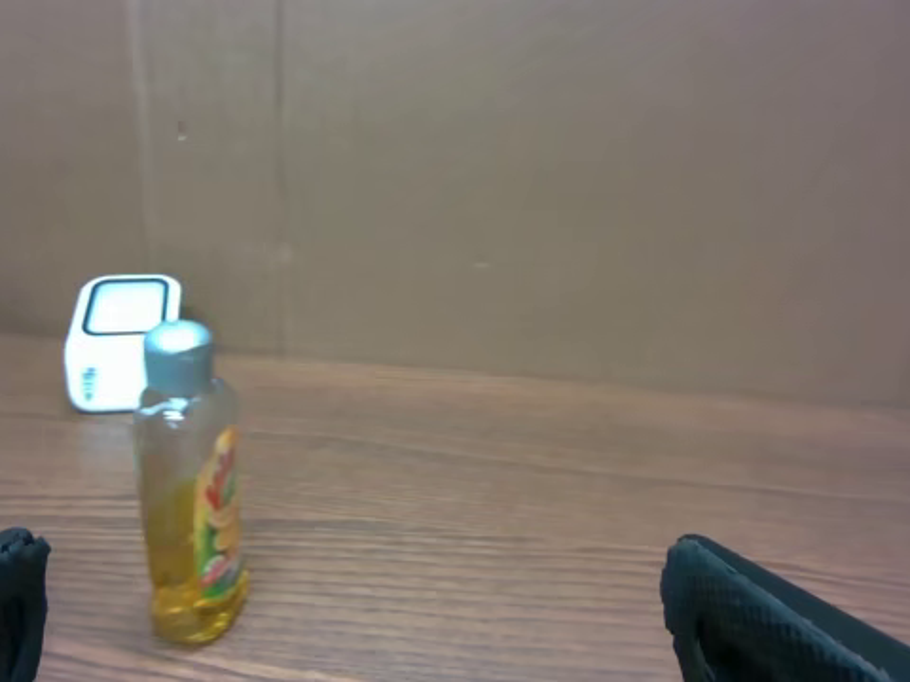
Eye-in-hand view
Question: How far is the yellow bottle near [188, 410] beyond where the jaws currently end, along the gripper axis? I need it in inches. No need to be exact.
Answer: 7

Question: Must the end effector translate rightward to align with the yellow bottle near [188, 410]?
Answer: no

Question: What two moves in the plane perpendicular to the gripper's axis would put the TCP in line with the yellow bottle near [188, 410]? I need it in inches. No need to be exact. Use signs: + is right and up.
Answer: [-3, -3]

